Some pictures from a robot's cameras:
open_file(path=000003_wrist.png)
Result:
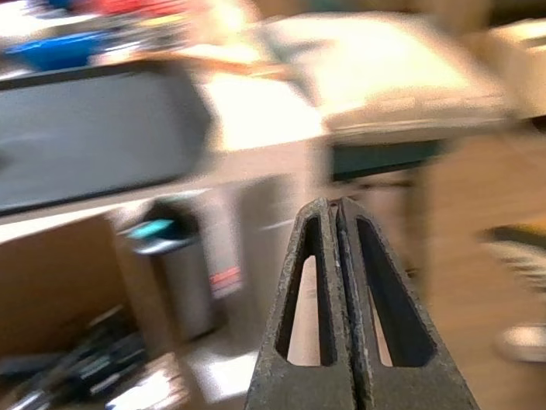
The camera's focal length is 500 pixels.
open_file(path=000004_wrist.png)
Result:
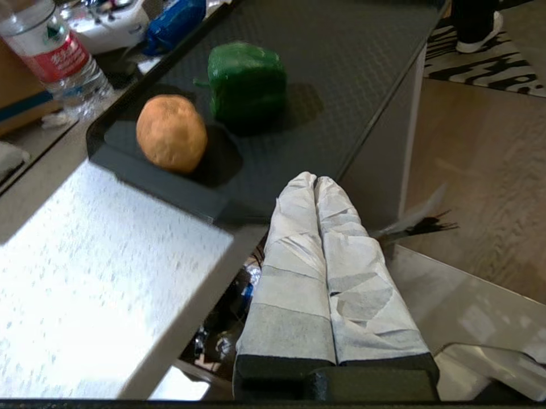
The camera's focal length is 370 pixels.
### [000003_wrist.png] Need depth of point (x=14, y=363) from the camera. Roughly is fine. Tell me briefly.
111 cm from the camera.

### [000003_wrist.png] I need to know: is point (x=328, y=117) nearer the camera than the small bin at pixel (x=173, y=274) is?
Yes.

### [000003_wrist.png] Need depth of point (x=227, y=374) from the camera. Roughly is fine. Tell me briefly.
119 cm.

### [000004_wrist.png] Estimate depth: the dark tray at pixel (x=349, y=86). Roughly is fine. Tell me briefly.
The dark tray at pixel (x=349, y=86) sits about 39 cm away.

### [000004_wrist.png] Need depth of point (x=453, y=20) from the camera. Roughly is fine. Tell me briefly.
Its depth is about 155 cm.

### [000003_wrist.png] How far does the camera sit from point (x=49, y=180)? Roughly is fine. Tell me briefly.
It's roughly 44 cm from the lens.

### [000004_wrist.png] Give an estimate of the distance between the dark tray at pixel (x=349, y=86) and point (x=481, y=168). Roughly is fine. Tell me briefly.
Straight line: 105 cm.

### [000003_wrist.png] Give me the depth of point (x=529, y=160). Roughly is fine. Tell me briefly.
Estimated at 184 cm.

